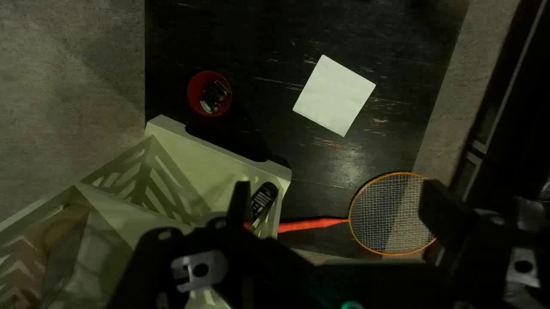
distance the spot at pixel (258,127) to the red cup at (195,92) (inches) = 7.9
distance the spot at pixel (62,203) to the sheet at (334,95) (inches) = 26.2
line length the racket at (386,210) to the spot at pixel (75,139) (inches) = 54.2
the racket at (386,210) depth estimate (inches) = 38.6
the spot at pixel (75,139) depth value (inches) = 57.1
the spot at pixel (258,127) distance from viewpoint (inches) = 35.9
distance between the spot at pixel (432,57) and the spot at pixel (268,54) (inches) = 16.7
direct distance the spot at pixel (126,293)–the spot at pixel (251,97) (inches) = 32.6
